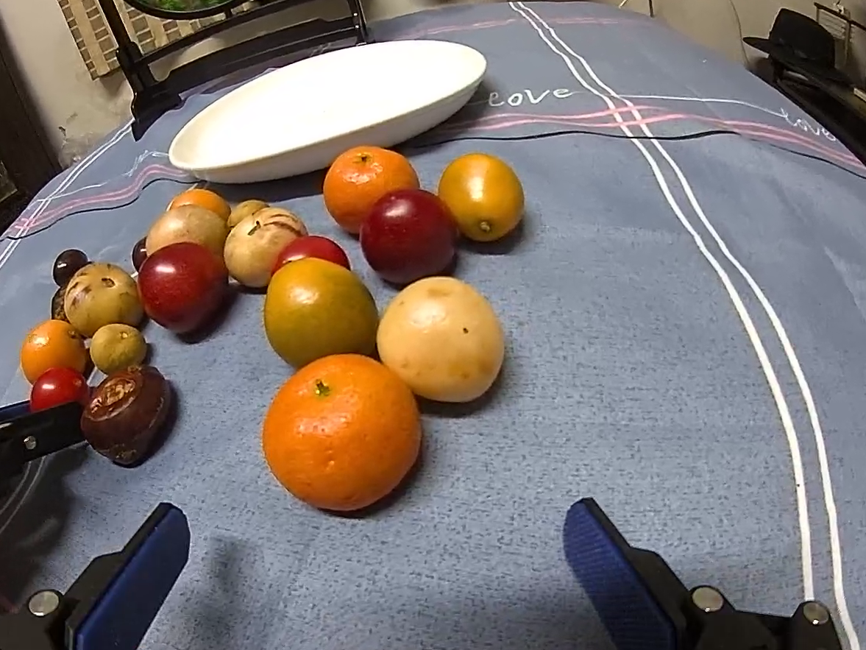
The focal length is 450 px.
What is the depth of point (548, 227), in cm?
18.4
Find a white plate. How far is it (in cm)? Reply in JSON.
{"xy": [288, 123], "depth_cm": 33.2}
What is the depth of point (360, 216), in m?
0.193
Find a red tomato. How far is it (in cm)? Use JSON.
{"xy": [59, 385], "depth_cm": 16.6}
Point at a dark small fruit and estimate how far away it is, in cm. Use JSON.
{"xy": [71, 259], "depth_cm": 26.5}
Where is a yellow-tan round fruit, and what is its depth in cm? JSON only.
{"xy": [439, 336], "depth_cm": 12.2}
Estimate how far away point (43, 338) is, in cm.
18.0
